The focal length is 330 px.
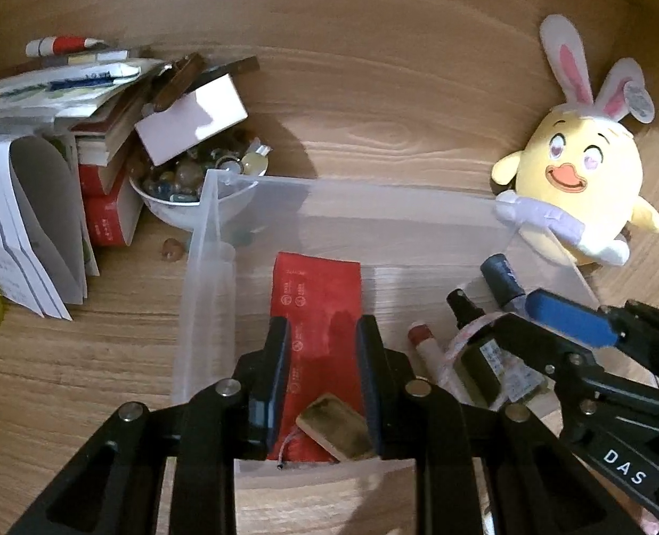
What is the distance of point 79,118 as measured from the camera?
10.7cm

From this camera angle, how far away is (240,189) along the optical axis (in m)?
0.186

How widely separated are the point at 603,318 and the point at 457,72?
0.261 meters

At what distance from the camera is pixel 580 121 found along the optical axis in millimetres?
237

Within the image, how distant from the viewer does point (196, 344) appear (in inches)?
4.57

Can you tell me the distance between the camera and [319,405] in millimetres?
158

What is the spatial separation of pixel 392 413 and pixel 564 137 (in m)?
0.335

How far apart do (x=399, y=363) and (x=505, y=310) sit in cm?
19.5

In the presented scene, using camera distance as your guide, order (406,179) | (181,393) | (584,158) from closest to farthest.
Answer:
(181,393), (584,158), (406,179)

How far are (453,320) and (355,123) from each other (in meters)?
0.199

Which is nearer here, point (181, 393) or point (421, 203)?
point (181, 393)

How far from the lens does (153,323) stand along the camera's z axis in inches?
7.46

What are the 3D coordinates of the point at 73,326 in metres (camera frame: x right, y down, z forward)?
(-0.172, 0.044, 0.169)

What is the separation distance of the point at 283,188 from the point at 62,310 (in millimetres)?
167

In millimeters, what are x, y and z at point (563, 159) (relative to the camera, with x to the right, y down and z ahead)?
(239, -104, 257)

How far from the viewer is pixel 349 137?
0.300 meters

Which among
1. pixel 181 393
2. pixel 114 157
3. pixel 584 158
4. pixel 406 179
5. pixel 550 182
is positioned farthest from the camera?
pixel 406 179

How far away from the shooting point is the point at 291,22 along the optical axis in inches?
8.11

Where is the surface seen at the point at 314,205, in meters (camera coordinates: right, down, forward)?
(-0.009, -0.039, 0.204)

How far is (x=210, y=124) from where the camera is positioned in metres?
0.189

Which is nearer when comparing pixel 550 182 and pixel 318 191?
pixel 318 191

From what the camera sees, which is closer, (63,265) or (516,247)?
(63,265)

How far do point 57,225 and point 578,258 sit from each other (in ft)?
1.433
